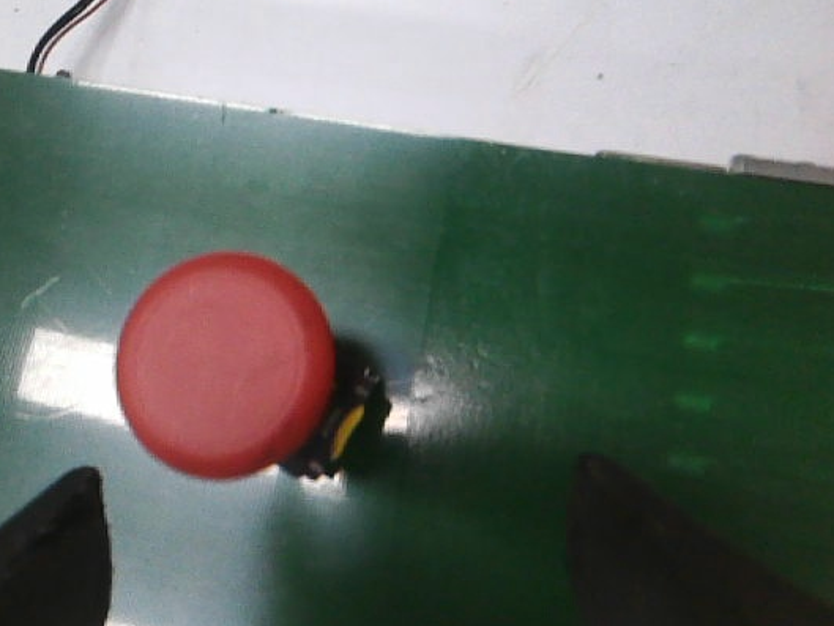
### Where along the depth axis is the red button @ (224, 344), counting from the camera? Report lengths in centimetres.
13.2 centimetres.

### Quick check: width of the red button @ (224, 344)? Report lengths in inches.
1.5 inches.

